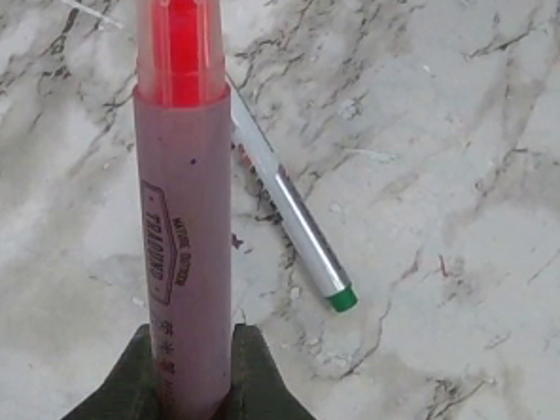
Which is closer to where the photo was taken from, the spot at pixel (245, 214) or the spot at pixel (241, 402)? Answer in a sentence.

The spot at pixel (241, 402) is the nearer one.

distance from camera to the spot at pixel (415, 25)? Tell me briefly.

Looks like 27.0 centimetres.

The spot at pixel (199, 417) is how far from the camera? Tell me briefly.

Roughly 10.2 centimetres.

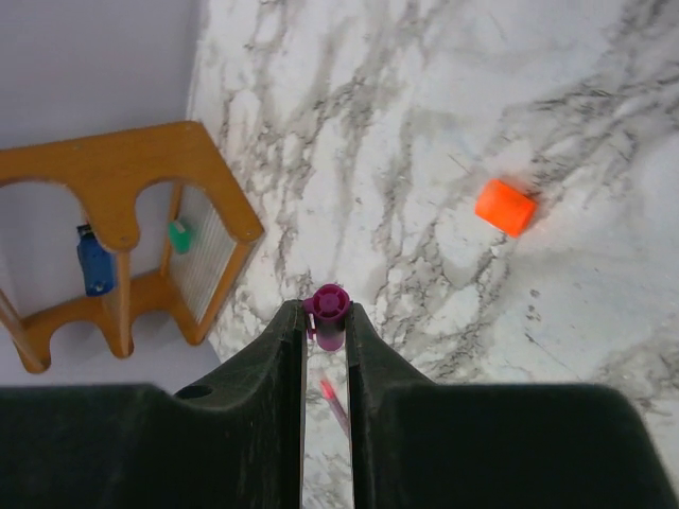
Which is closer to where the photo was taken from, the spot at pixel (569, 60) or the spot at pixel (501, 422)? Answer in a sentence.

The spot at pixel (501, 422) is the nearer one.

distance from camera to the spot at pixel (662, 294)? Tell me briefly.

Looks like 21.4 centimetres.

The spot at pixel (477, 112) is how far from the camera? Tell me briefly.

Roughly 25.6 centimetres.

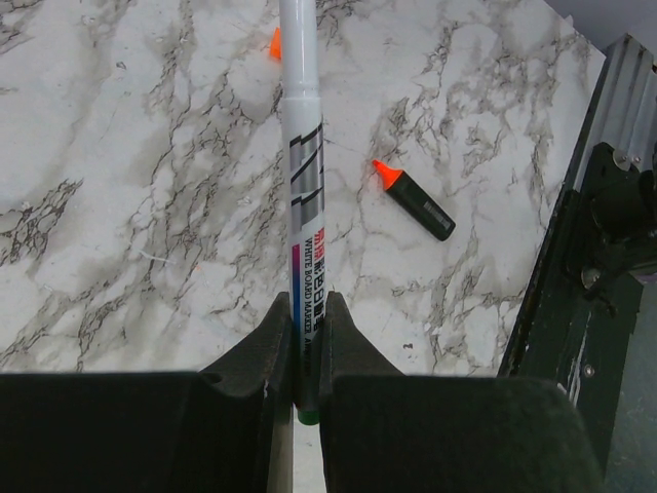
Which is closer to where the photo was taken from, the spot at pixel (469, 275) or the spot at pixel (601, 122)? Answer in a sentence.

The spot at pixel (469, 275) is the nearer one.

distance from camera to the spot at pixel (331, 237)? Tell me briefly.

Looks like 34.4 centimetres.

The spot at pixel (507, 391) is how far from the camera? Tell me briefly.

Roughly 3.3 centimetres.

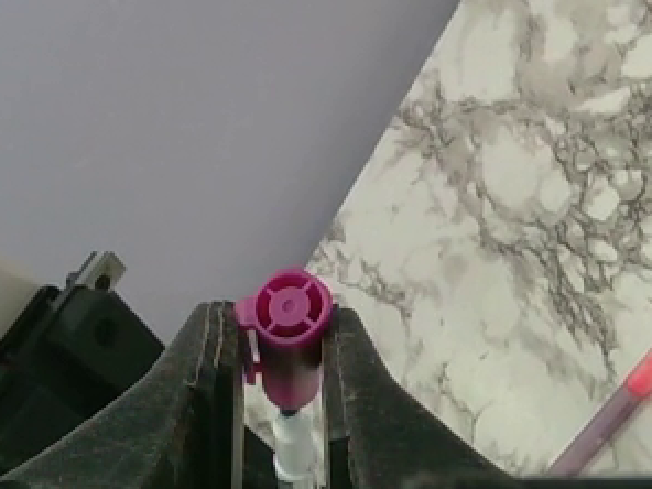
Which is closer to where the photo was taken from, the spot at pixel (58, 430) or the spot at pixel (75, 194)? Answer in a sentence.

The spot at pixel (58, 430) is the nearer one.

distance from camera to the spot at pixel (635, 36)? Tell me briefly.

Looks like 53.3 centimetres.

The spot at pixel (87, 192) is how far from the camera? Tell me briefly.

Roughly 74.7 centimetres.

